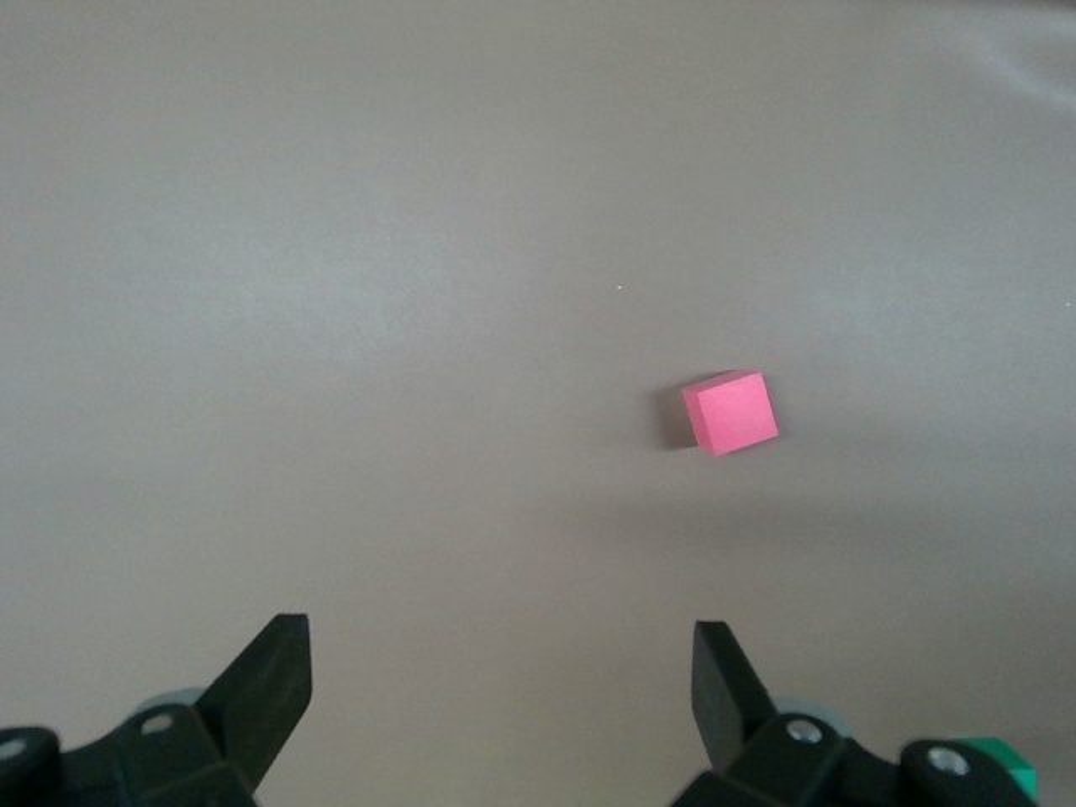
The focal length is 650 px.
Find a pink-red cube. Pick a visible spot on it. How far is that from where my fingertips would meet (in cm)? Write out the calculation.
Where the fingertips would meet: at (502, 657), depth ≈ 16.4 cm
Pink-red cube: at (730, 411), depth ≈ 57.1 cm
Ahead = object depth - fingertip depth = 57.1 - 16.4 = 40.7 cm
Right of the fingertips ≈ 17.4 cm
Down from the fingertips ≈ -6.2 cm
Distance = √(ahead² + right² + down²) = √(40.7² + 17.4² + (-6.2)²) = 44.7 cm
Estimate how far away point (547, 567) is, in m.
0.645
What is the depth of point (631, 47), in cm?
59.8
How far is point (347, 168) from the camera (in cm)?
60.6
